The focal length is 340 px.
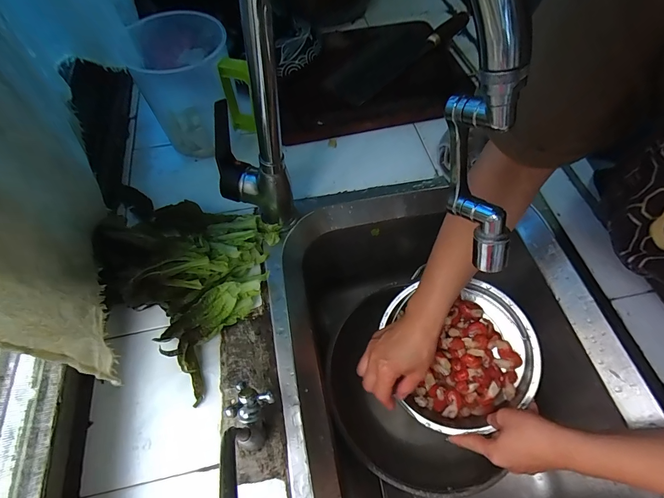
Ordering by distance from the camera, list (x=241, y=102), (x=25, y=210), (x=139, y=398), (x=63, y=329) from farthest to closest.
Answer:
(x=241, y=102), (x=139, y=398), (x=25, y=210), (x=63, y=329)

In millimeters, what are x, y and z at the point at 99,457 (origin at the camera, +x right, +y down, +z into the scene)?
(-226, 203, 332)

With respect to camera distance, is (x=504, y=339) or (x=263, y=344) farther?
(x=504, y=339)

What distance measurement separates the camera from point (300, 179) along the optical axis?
0.50 meters

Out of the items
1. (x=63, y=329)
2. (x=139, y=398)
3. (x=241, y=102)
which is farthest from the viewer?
(x=241, y=102)

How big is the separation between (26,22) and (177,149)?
0.674ft

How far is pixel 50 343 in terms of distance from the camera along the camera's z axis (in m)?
0.23

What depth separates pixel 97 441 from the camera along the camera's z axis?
0.34 meters

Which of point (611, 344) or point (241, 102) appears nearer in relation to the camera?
point (611, 344)

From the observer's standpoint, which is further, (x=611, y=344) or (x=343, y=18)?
(x=343, y=18)

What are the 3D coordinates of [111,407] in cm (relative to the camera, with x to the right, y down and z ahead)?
(-23.2, 16.6, 35.9)

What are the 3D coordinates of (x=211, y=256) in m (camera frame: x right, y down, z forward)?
(-0.143, 0.008, 0.406)

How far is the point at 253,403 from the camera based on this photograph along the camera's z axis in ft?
1.02

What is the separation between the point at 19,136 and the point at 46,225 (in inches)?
3.04

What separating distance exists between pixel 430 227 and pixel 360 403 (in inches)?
12.91

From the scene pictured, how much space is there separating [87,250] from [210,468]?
0.839 feet

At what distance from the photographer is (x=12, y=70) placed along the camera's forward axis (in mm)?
275

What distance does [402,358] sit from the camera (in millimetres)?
412

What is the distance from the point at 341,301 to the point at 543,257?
0.32m

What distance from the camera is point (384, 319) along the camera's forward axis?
1.774 feet

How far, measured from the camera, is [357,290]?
2.071ft

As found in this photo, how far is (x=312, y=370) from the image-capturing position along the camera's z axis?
15.03 inches

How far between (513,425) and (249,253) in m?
0.37
